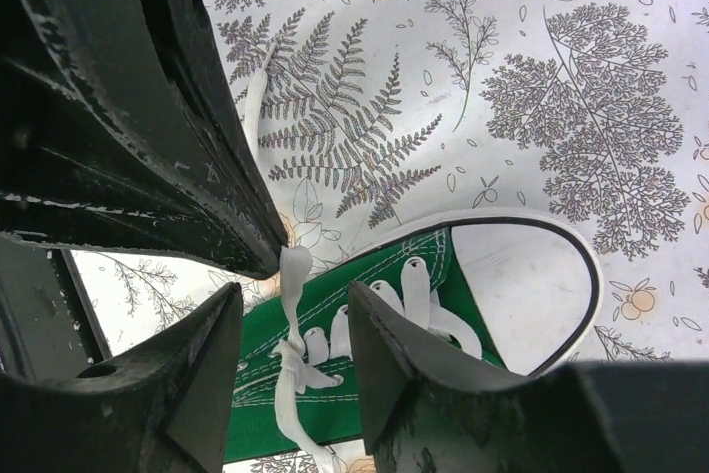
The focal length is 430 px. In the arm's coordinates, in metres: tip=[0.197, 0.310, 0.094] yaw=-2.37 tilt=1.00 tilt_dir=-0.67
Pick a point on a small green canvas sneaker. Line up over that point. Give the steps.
Small green canvas sneaker: pixel (484, 272)
Where the gripper would land: (317, 289)
Offset right in the image: about 0.072 m
Offset up in the image: about 0.007 m
Image right, in the arm's axes = (cos(yaw), sin(yaw)) = (cos(-2.37), sin(-2.37)) = (-0.717, -0.697)
Image up, in the arm's axes = (-sin(yaw), cos(yaw)) = (0.697, -0.717)
Move = offset right * image right + offset up * image up = 0.072 * (-0.717, -0.697) + 0.007 * (0.697, -0.717) = (-0.047, -0.055) m
New position = tip + move = (0.197, 0.310) + (-0.047, -0.055) = (0.150, 0.255) m
Distance to move = sqrt((-0.047)^2 + (-0.055)^2) = 0.072 m
Lined up to begin with (within 0.02 m)? 0.072 >= 0.02, so no
